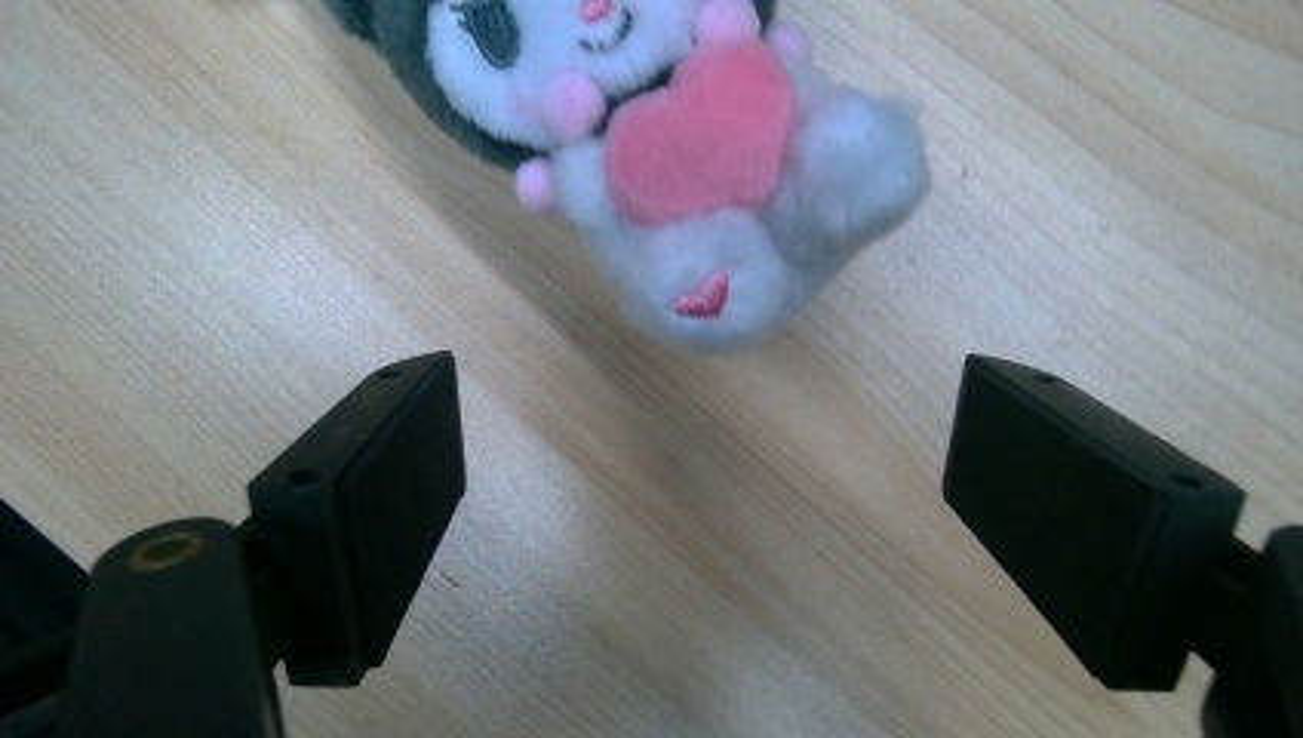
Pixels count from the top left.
**Question:** Width of the pink heart at <699, 130> please. In inches, please. A rough figure will do.
**Answer:** 1 inch.

**Question:** i need the depth for the pink heart at <699, 130>
[a] 11 inches
[b] 18 inches
[c] 6 inches
[d] 4 inches
**Answer:** d

